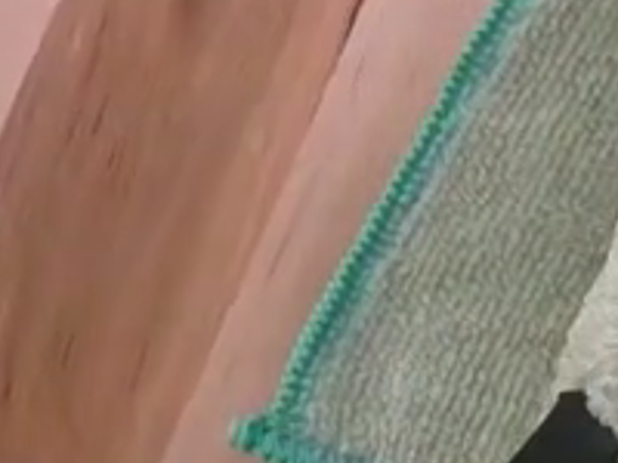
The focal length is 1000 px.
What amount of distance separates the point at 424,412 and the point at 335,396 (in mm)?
14

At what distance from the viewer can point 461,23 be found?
16.6 cm

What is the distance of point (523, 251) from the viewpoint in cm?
15.8

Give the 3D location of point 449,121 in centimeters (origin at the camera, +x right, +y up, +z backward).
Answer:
(2.3, 1.8, -16.1)

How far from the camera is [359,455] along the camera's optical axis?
6.33 inches

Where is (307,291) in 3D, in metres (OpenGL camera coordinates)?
(0.000, -0.010, -0.167)

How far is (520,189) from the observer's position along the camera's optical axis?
0.159m

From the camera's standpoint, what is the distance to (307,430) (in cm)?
16.2

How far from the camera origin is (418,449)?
0.522 feet

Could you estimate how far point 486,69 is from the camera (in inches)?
6.33

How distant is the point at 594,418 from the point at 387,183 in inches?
3.05

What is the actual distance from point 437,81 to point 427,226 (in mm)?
25

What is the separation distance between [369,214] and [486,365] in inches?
1.21

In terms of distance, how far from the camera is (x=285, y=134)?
0.551 feet

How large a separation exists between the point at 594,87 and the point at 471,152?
2.3cm

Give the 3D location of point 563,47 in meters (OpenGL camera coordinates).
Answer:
(0.041, 0.030, -0.158)

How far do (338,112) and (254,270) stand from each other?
0.029 metres

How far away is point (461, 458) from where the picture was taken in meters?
0.158
